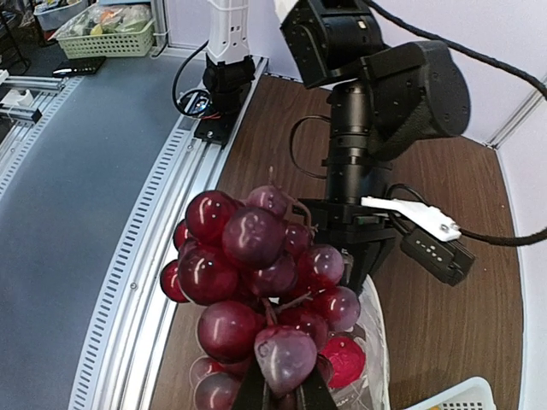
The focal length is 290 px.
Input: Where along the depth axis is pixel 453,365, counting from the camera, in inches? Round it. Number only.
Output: 16
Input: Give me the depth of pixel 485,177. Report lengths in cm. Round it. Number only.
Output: 62
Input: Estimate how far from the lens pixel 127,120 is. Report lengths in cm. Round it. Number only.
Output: 54
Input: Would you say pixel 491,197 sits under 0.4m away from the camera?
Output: no
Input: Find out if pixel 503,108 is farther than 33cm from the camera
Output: yes
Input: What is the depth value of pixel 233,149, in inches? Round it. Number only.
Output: 21
